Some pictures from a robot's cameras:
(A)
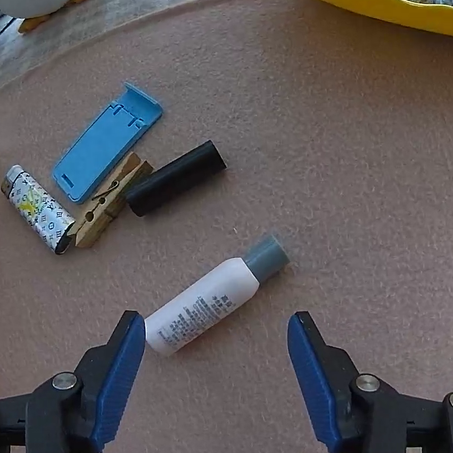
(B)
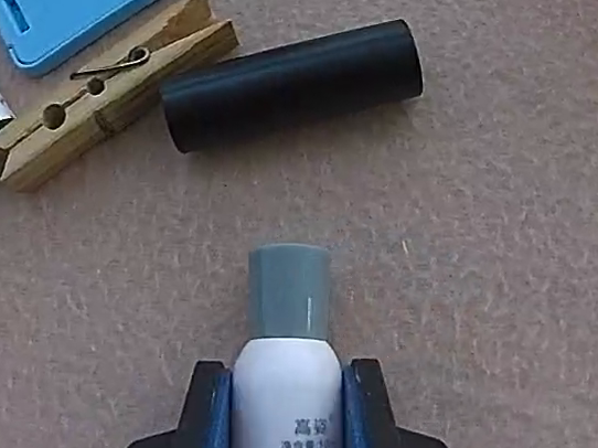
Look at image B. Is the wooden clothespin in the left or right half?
left
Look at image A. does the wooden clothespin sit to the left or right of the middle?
left
